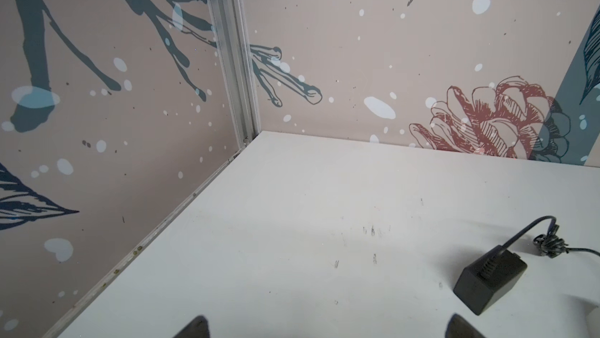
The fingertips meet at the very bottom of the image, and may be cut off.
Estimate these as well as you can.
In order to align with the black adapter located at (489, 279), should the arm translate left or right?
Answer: Right
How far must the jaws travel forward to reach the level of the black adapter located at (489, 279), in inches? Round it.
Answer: 3 inches
